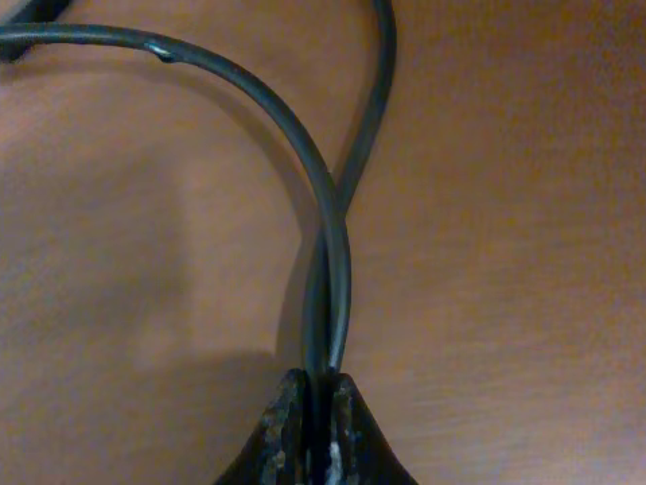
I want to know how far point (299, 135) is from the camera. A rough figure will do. 5 in
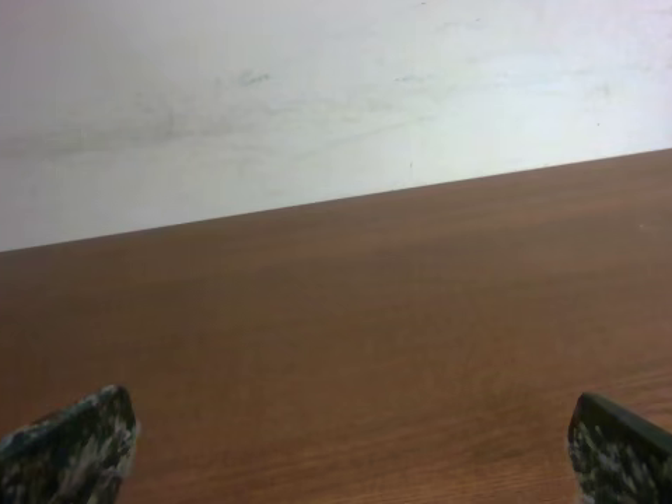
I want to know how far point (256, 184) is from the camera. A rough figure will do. 24 in
